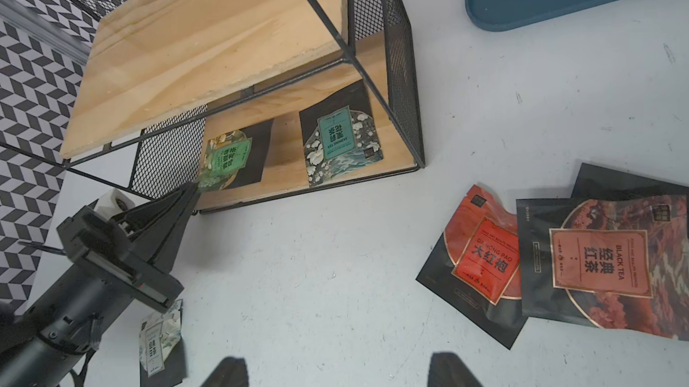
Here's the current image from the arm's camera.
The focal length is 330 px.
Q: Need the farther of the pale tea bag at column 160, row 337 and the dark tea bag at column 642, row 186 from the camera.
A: The pale tea bag lies farther out.
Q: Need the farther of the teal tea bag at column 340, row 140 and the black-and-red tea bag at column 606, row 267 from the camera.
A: The teal tea bag lies farther out.
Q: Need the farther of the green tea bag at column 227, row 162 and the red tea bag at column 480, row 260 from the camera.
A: The green tea bag lies farther out.
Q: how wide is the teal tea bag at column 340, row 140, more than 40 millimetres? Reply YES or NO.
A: YES
